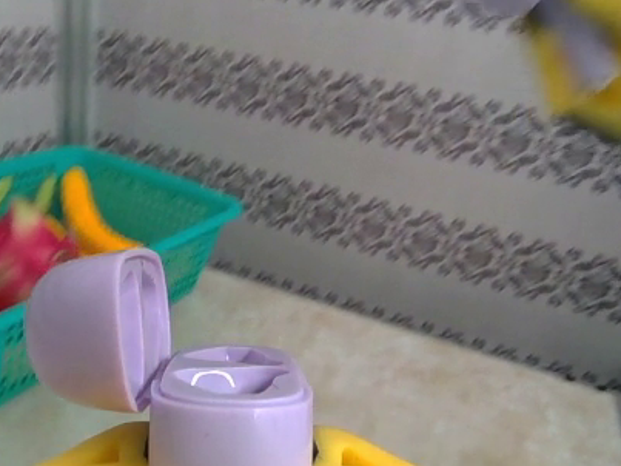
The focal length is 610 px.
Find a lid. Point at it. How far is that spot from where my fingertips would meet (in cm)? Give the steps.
Where the fingertips would meet: pixel (230, 464), depth ≈ 9.4 cm
Lid: pixel (97, 318), depth ≈ 7.5 cm
Ahead = object depth - fingertip depth = 7.5 - 9.4 = -1.9 cm
Right of the fingertips ≈ -1.7 cm
Down from the fingertips ≈ -2.5 cm
Distance = sqrt(ahead^2 + right^2 + down^2) = sqrt((-1.9)^2 + (-1.7)^2 + (-2.5)^2) = 3.6 cm
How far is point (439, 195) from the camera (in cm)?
66.4
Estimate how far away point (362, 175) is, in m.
0.693
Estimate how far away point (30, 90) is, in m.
0.747
